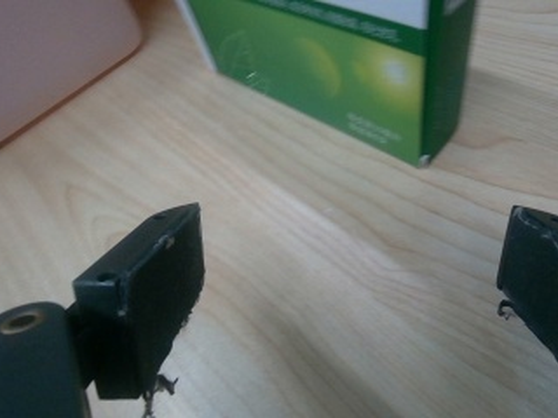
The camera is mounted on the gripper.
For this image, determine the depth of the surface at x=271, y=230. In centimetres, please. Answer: approximately 14.5 cm
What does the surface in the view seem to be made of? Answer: Wood or wood-look laminate
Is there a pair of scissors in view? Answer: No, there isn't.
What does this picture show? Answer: A green and white box stands on a light wood-grain surface, with a pinkish object at the upper left and black gripper fingers at the sides.
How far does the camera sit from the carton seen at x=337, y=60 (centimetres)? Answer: approximately 13.4 cm
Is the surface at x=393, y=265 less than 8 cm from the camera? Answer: no
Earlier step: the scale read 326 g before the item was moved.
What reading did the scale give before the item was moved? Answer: The scale read 326 g.
